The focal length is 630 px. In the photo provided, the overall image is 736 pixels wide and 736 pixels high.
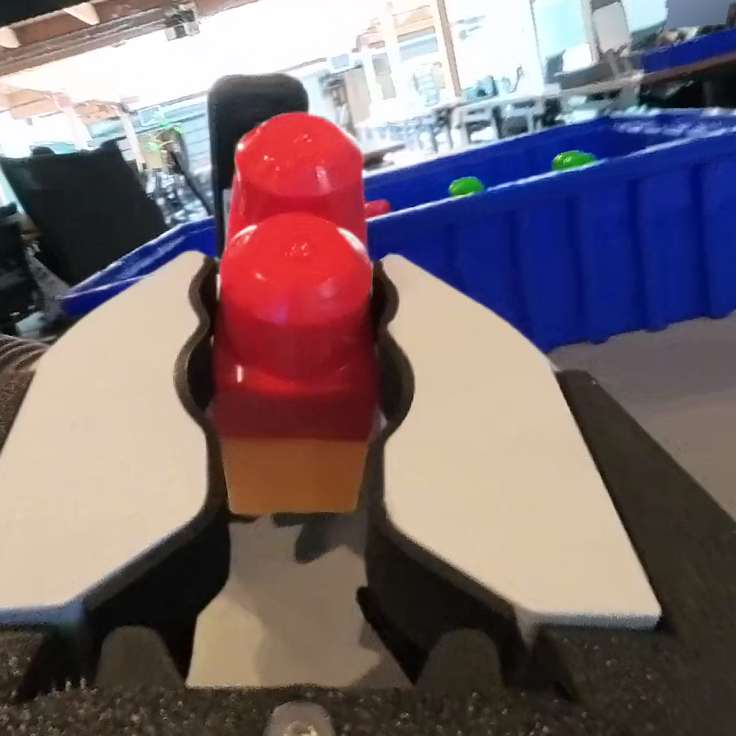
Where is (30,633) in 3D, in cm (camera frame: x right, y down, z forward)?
(-3.3, 2.5, 5.9)

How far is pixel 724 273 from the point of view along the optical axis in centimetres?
36.5

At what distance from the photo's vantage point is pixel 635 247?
0.358 meters

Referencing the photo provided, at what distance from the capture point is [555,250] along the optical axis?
356mm

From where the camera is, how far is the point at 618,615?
0.220 feet

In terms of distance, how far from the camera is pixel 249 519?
289 millimetres

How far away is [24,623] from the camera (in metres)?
0.060

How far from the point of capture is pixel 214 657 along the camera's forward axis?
21.7 cm

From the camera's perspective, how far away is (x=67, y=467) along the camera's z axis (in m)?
0.074

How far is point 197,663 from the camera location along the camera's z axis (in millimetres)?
216

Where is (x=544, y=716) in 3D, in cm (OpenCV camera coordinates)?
(1.3, 2.7, 5.5)
